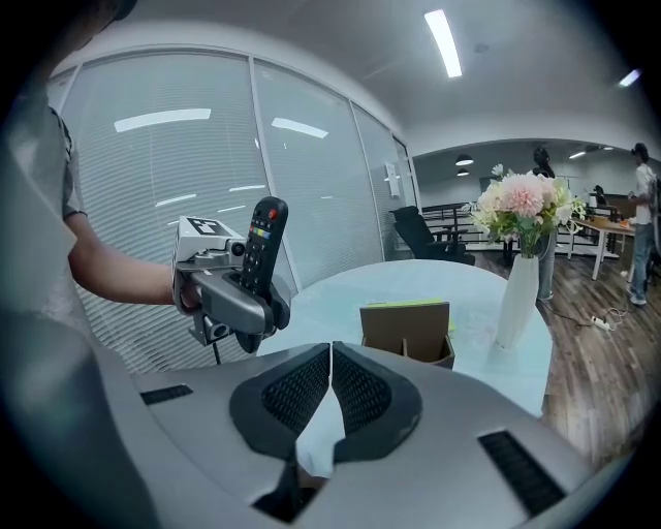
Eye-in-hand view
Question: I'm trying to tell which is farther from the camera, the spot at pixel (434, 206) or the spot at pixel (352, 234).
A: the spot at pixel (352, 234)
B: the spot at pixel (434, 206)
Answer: B

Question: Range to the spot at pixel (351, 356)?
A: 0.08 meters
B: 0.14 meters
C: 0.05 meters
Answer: A

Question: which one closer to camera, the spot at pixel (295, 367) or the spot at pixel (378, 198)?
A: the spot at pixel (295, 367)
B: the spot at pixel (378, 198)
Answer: A

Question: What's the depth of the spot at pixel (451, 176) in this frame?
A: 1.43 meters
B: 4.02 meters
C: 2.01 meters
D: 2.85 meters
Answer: D

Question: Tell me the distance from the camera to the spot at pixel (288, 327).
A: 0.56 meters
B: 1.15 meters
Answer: A

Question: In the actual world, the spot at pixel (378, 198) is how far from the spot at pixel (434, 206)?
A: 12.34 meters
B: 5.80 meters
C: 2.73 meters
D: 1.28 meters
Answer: C

